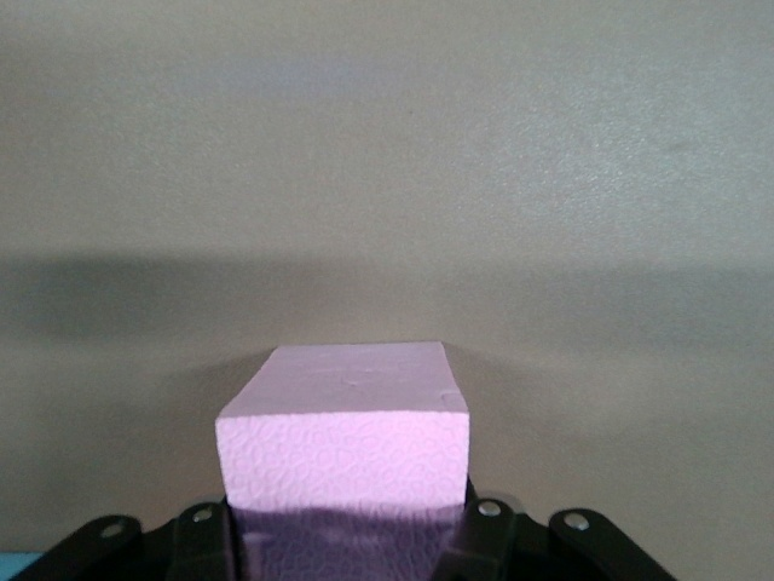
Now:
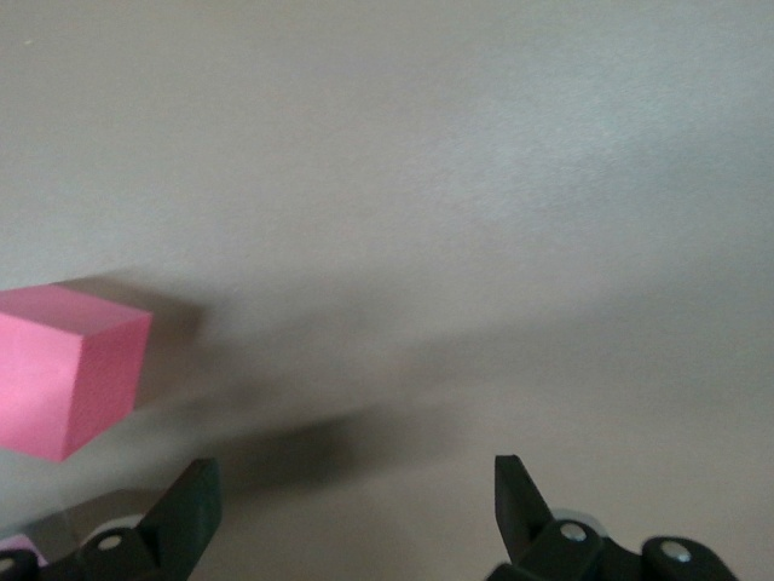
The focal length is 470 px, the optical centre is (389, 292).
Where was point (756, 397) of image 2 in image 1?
out of view
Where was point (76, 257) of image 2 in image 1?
out of view
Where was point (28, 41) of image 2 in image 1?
out of view
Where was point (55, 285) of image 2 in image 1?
out of view
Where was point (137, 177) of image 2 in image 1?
out of view
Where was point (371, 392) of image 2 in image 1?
out of view
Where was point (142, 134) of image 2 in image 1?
out of view
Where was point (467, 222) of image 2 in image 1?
out of view
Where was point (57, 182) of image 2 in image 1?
out of view
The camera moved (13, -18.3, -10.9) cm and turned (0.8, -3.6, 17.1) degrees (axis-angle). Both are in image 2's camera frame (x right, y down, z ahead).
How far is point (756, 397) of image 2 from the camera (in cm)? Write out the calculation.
Same point in image 1: out of view, so can't triangulate
Estimated depth ~ 25.5 cm
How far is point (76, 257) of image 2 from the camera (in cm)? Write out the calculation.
Same point in image 1: out of view, so can't triangulate
Estimated depth ~ 25.2 cm
